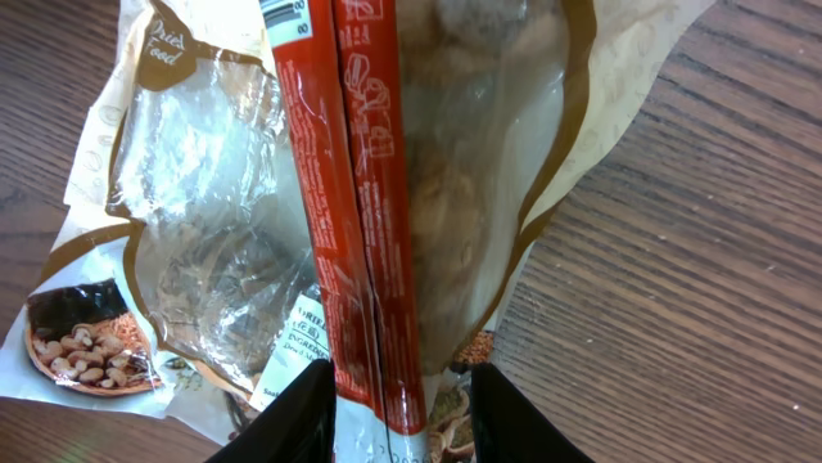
[INFO] left or right the white barcode sticker located at (292, 25): Left.
[INFO] Tool tip up/down in camera frame to the white barcode sticker located at (292, 25): Up.
